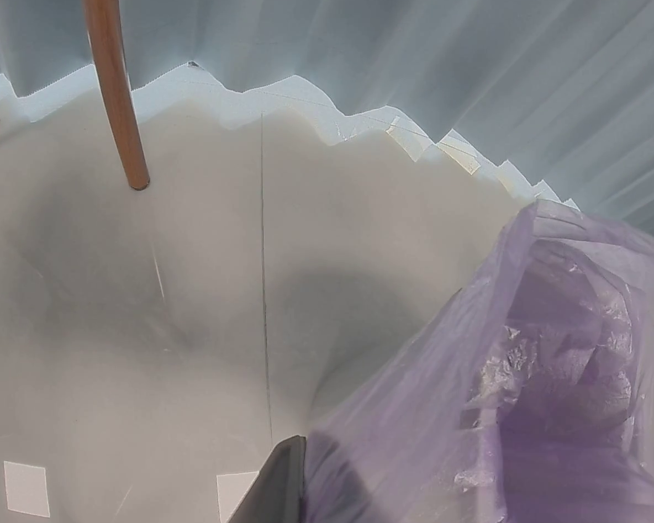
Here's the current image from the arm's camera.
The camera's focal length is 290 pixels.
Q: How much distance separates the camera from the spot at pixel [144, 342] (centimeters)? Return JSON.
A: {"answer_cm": 25.5}
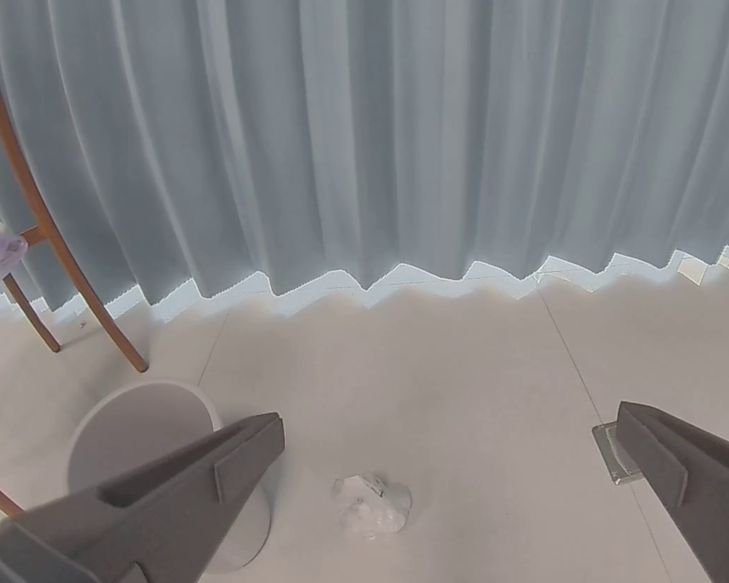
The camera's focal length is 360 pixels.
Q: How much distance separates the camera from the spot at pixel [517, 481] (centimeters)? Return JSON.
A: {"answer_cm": 52.8}
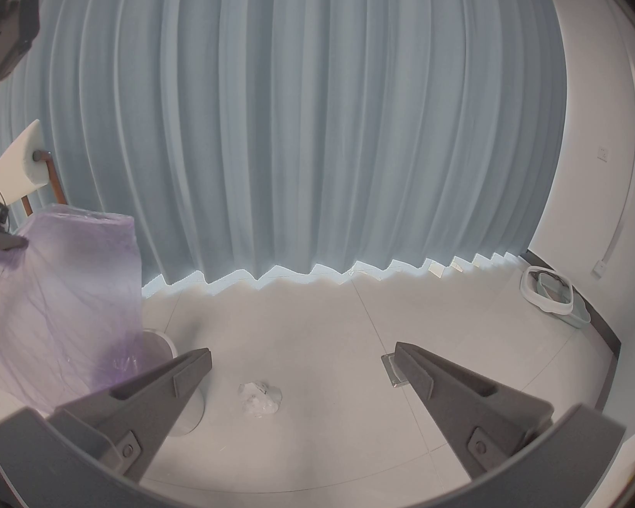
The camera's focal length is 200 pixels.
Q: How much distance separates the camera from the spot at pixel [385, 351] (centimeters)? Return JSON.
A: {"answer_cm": 62.3}
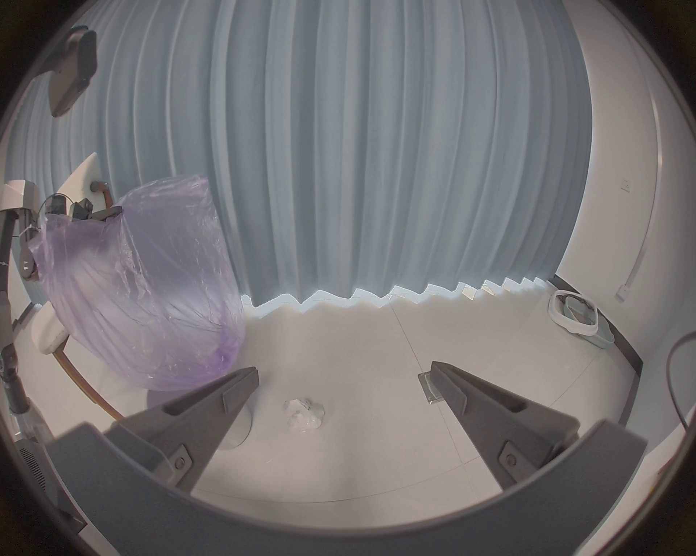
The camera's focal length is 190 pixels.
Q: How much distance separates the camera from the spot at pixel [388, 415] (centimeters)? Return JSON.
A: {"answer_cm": 48.3}
